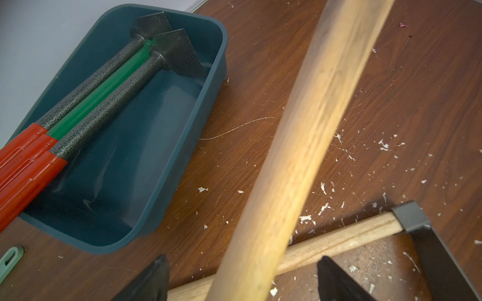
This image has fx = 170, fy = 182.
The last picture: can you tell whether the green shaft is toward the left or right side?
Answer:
left
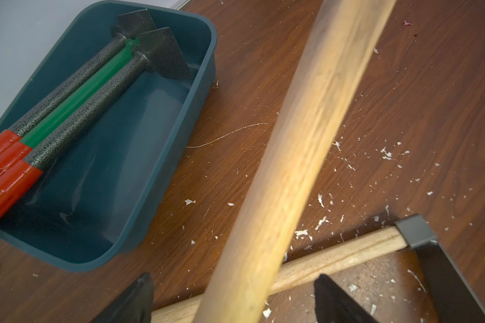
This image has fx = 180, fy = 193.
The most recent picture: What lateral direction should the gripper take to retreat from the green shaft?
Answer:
right
